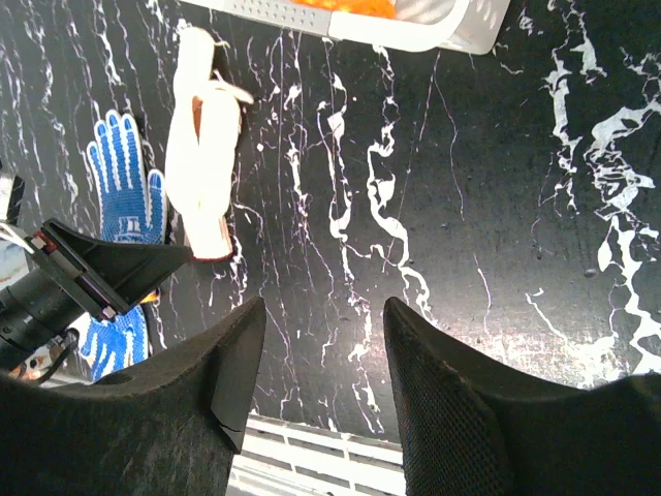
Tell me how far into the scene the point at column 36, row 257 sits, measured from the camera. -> 32.1 centimetres
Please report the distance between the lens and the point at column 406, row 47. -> 17.8 centimetres
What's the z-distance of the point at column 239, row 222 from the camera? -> 37.8 centimetres
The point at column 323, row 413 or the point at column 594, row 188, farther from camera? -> The point at column 323, row 413
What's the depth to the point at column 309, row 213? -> 33.0 centimetres
